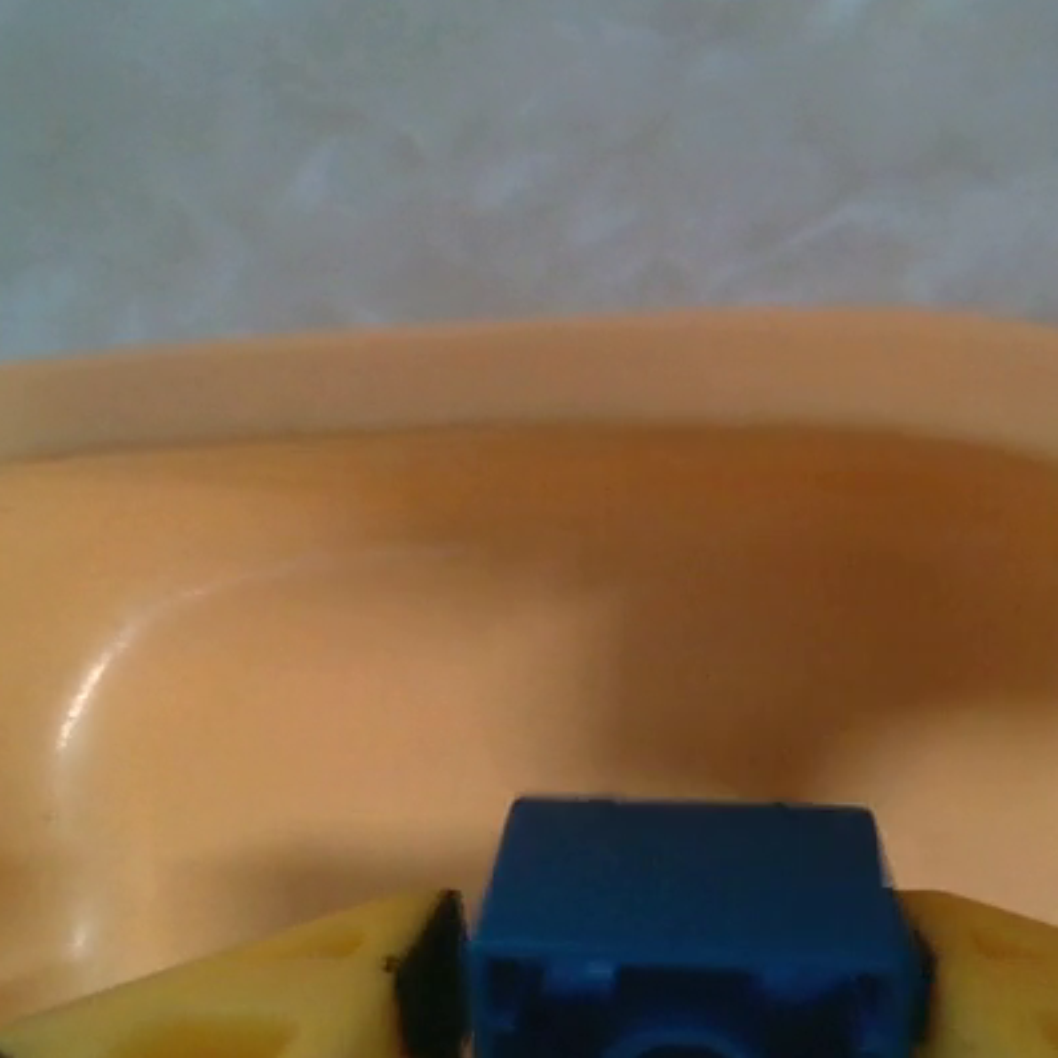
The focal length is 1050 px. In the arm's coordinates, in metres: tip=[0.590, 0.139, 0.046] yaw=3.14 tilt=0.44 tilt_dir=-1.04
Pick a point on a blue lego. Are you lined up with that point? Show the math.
Blue lego: at (702, 974)
Going straight down, the gripper lands at: (671, 943)
Offset right in the image ≈ 0.006 m
Offset up in the image ≈ 0.004 m
Image right, in the arm's axes = (cos(yaw), sin(yaw)) = (cos(3.14), sin(3.14)) = (-1.000, 0.002)
Image up, in the arm's axes = (-sin(yaw), cos(yaw)) = (-0.002, -1.000)
Move = offset right × image right + offset up × image up = 0.006 × (-1.000, 0.002) + 0.004 × (-0.002, -1.000) = (-0.006, -0.004) m
Target = tip + move = (0.590, 0.139) + (-0.006, -0.004) = (0.584, 0.135) m
Length of the move = √((-0.006)² + (-0.004)²) = 0.007 m
Lined up (within 0.02 m)? 0.007 < 0.02, so yes
